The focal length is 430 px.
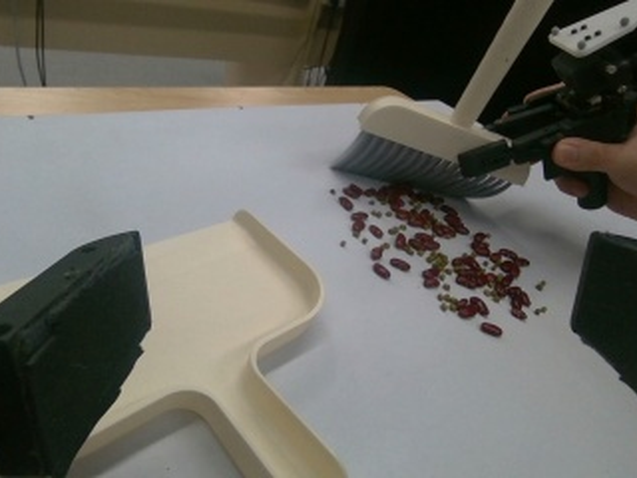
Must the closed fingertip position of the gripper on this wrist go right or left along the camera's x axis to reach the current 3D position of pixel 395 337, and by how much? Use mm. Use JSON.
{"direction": "right", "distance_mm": 37}

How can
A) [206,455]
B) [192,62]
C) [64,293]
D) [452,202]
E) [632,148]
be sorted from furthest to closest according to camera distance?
1. [192,62]
2. [452,202]
3. [632,148]
4. [206,455]
5. [64,293]

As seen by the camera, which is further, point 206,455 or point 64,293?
point 206,455

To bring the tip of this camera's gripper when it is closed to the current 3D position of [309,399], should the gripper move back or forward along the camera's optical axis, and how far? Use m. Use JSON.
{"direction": "forward", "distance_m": 0.098}

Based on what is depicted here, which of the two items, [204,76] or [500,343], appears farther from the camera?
[204,76]

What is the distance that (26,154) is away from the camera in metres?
0.30

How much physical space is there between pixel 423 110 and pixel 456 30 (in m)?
0.92

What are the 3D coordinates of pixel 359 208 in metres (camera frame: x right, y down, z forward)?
(0.035, -0.026, 0.371)

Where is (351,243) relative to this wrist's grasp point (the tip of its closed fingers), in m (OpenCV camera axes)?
(0.016, 0.002, 0.213)

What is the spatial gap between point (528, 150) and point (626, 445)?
0.710 feet

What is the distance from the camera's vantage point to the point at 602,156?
33.2 cm

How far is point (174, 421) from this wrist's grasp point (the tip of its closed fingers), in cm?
12.4

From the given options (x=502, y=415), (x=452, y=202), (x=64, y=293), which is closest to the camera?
(x=64, y=293)

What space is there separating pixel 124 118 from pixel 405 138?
24.8 centimetres

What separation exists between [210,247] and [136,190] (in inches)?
3.08

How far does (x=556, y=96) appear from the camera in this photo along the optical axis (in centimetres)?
37.1

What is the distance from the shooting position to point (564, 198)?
53.6 centimetres

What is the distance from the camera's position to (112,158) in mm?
325

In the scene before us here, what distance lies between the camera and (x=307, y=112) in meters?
0.52

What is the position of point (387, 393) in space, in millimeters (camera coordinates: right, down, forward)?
(36, 81, 226)

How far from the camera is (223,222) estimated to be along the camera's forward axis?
301mm

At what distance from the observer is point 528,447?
22.3 cm

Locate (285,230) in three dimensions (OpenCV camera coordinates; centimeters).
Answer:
(-2.4, -0.7, 31.6)

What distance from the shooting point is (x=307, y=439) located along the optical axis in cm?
18.0

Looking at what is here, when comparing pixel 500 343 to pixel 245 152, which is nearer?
pixel 500 343

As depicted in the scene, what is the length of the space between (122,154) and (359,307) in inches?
8.60

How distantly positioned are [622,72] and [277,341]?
0.30m
